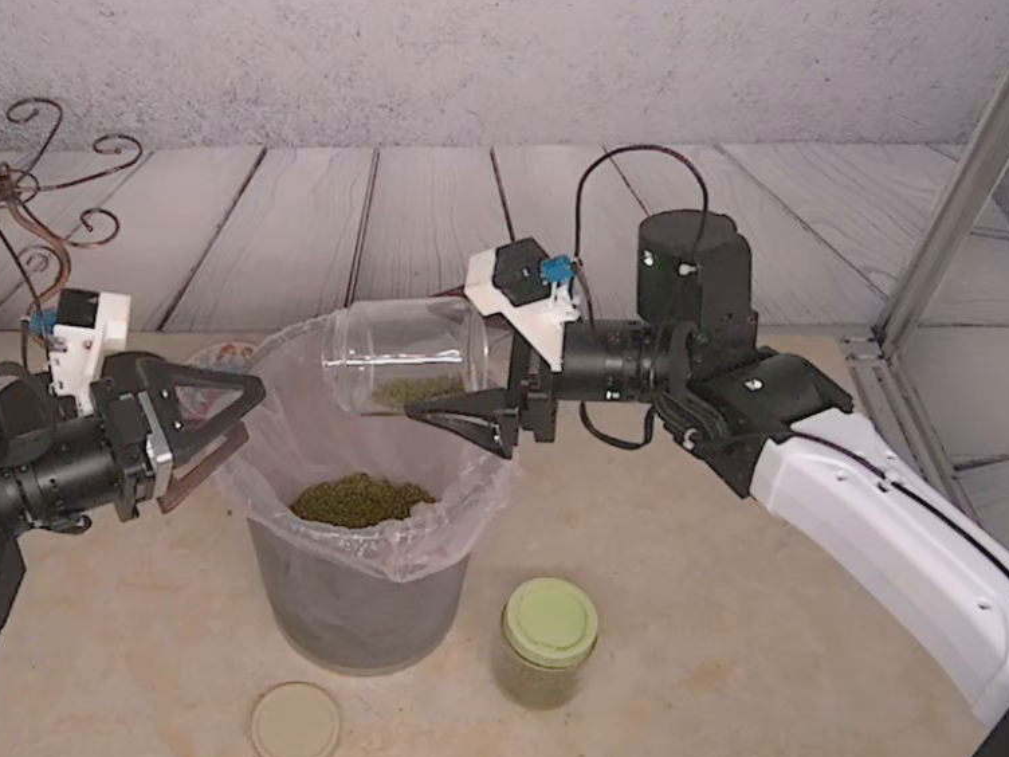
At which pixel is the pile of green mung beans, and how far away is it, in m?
(360, 499), 0.998 m
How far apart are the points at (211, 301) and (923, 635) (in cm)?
90.7
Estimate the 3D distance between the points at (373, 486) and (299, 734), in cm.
24.5
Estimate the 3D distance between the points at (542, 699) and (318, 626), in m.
0.21
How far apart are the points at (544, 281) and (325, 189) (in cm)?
55.3
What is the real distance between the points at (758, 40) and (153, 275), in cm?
70.0
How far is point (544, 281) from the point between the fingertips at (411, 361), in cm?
13.6
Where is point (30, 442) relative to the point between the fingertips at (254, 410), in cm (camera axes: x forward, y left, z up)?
-6.3, 12.7, -1.9
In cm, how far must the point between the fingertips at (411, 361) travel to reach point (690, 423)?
20.4
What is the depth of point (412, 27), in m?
0.98
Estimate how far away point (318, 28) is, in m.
0.98
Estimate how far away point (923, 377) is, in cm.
124.1
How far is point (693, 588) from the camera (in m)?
1.00
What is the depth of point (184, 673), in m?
0.95
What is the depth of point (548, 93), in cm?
103.9
